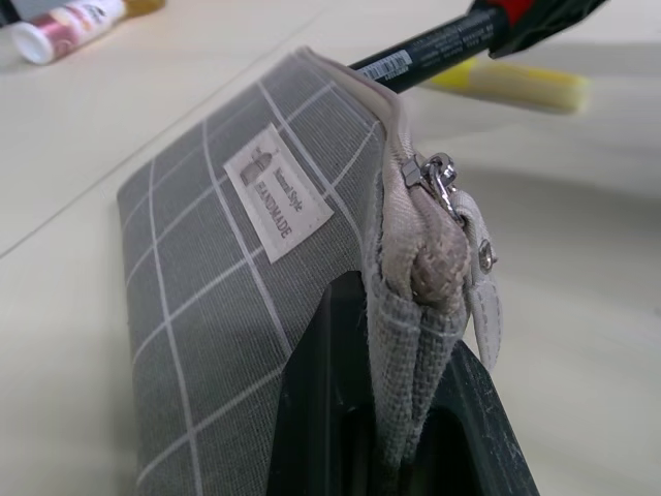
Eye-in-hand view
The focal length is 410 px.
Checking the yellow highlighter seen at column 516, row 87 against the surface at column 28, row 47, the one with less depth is the yellow highlighter seen at column 516, row 87.
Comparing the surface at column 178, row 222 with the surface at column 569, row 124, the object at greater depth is the surface at column 569, row 124.
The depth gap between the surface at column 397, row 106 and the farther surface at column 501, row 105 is 0.171 m.
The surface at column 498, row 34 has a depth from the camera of 0.183 m.
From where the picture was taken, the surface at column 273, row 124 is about 0.164 m away.
